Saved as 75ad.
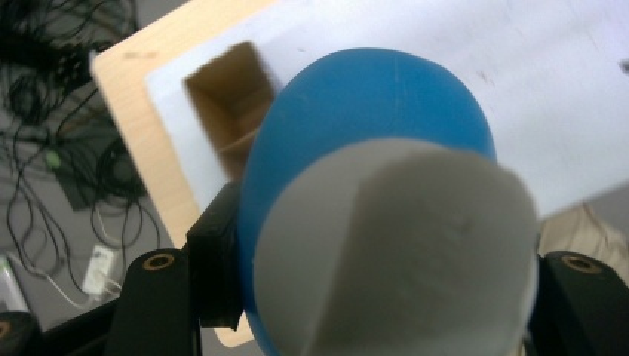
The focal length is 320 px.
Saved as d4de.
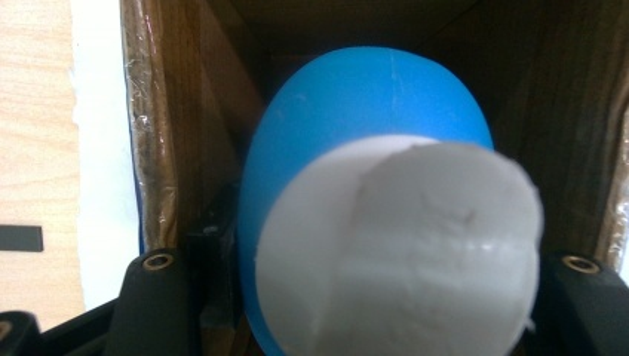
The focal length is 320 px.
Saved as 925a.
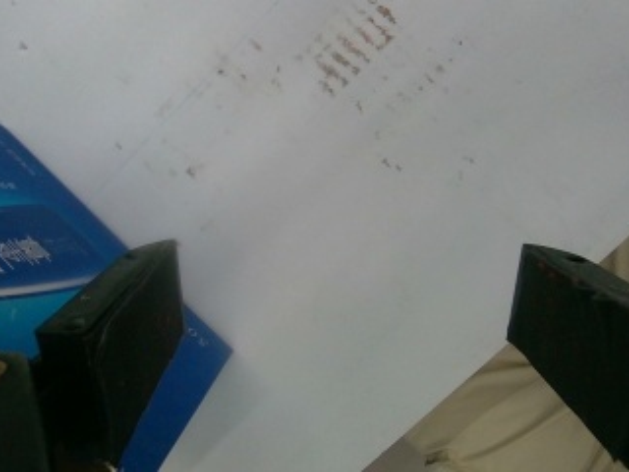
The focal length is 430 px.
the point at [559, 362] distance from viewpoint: 0.3 feet
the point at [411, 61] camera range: 1.0 feet
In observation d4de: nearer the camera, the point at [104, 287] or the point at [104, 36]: the point at [104, 36]
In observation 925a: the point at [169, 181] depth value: 1.0 feet
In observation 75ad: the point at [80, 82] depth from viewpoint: 4.5 feet
